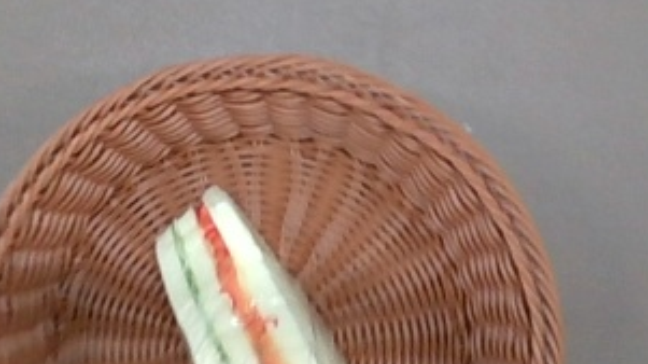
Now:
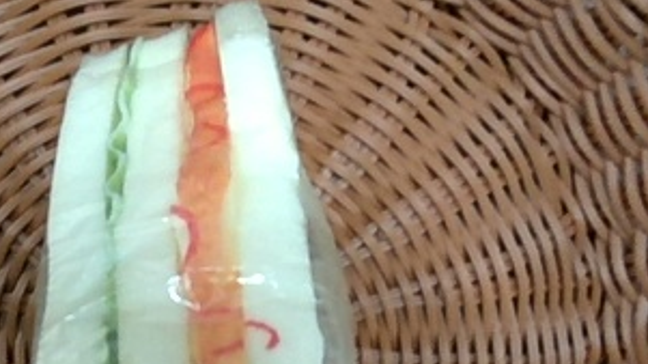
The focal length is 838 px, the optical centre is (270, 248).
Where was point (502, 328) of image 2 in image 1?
[395, 272]
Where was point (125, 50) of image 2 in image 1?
[171, 228]
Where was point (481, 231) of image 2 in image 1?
[366, 233]
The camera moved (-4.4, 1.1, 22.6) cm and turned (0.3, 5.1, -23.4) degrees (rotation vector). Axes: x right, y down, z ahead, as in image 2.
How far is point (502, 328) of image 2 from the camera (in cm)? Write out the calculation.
Same point in image 1: (395, 272)
Lens distortion: small
Without the rotation = (395, 272) rotated by (-0.3, -5.1, 23.4) degrees = (301, 308)
Shift in x = 301 - 502 = -201 px
Pixels from centre = 301 - 270 = 31 px
Depth = (focal length · move right - pixels from centre · move ahead) / shift = (838 · (-4.4) - 31 · 22.6) / (-201) = (-3687.2 - 700.6) / (-201) = -4387.8 / (-201) = 21.8 cm
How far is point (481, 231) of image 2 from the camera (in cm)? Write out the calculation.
Same point in image 1: (366, 233)
Lens distortion: small
Without the rotation = (366, 233) rotated by (-0.3, -5.1, 23.4) degrees = (290, 261)
Shift in x = 290 - 481 = -191 px
Pixels from centre = 290 - 270 = 20 px
Depth = (focal length · move right - pixels from centre · move ahead) / shift = (838 · (-4.4) - 20 · 22.6) / (-191) = (-3687.2 - 452) / (-191) = -4139.2 / (-191) = 21.7 cm
